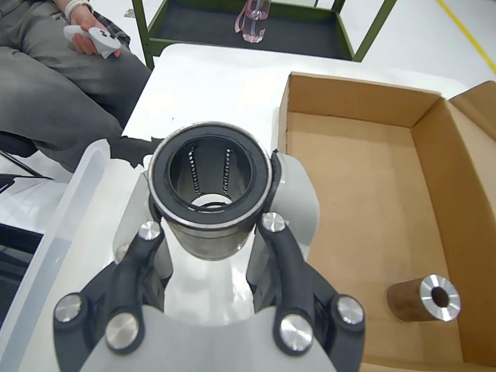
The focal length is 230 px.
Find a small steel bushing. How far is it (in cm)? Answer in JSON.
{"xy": [423, 297], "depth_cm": 18.6}
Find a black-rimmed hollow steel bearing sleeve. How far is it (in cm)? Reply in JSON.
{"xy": [210, 238], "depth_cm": 10.2}
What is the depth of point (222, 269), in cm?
25.1
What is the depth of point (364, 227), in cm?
26.8
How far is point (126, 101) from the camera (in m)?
0.558
